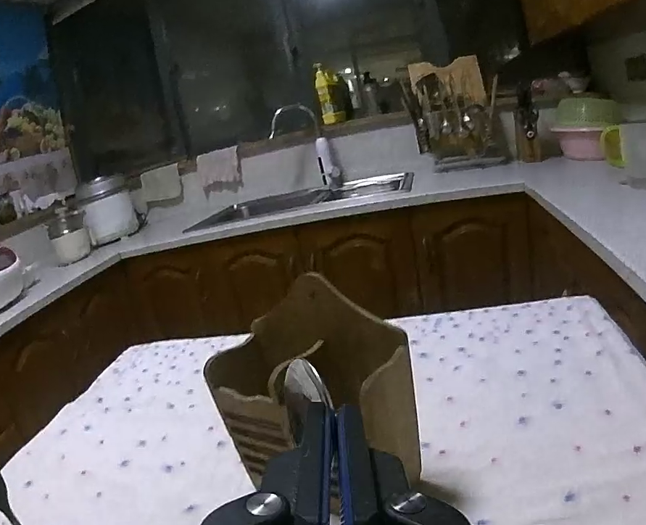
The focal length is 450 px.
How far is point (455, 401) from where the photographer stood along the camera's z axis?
42.9 cm

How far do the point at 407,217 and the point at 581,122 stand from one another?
0.778 meters

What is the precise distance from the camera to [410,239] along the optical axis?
132.3 centimetres

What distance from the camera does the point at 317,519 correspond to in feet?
0.239

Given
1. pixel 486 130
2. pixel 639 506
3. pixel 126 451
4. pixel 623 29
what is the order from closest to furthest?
pixel 639 506 → pixel 126 451 → pixel 623 29 → pixel 486 130

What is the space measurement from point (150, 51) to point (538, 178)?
1944 millimetres

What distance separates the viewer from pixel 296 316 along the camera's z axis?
34.7cm

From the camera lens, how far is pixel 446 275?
1333mm

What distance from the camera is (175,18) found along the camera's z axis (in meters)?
1.962

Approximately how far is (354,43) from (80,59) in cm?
155.4

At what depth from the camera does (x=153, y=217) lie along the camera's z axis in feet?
6.848

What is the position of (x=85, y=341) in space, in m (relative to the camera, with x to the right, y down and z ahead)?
(-0.799, 0.253, 1.336)

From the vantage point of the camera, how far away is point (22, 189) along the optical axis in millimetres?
1818

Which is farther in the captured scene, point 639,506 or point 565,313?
point 565,313

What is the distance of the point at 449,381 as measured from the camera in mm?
468

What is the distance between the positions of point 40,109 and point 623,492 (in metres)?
2.640

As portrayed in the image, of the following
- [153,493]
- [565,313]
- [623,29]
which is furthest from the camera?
[623,29]

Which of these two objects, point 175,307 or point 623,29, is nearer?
point 623,29

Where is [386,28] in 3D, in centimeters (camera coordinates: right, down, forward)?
(27.4, -104.3, 177.9)

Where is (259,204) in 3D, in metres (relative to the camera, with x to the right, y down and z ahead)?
(-0.261, -0.241, 1.818)

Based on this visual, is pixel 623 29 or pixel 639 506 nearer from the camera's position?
pixel 639 506

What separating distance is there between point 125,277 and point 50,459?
1222 mm

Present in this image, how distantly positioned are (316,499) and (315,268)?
4.394ft
